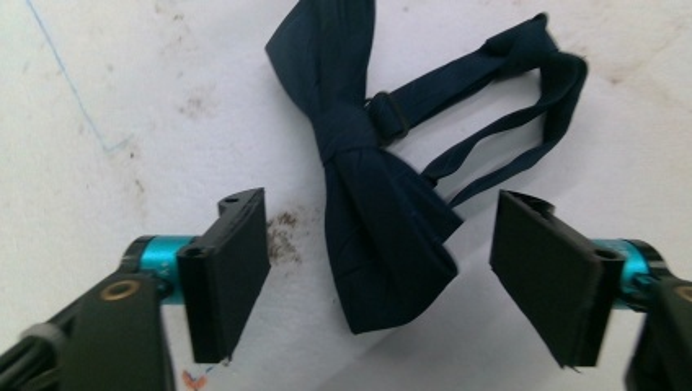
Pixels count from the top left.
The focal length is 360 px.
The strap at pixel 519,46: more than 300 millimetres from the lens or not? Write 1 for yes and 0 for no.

0

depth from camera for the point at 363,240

108 millimetres

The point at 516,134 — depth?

136 millimetres

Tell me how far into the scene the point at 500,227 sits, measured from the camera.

95 millimetres

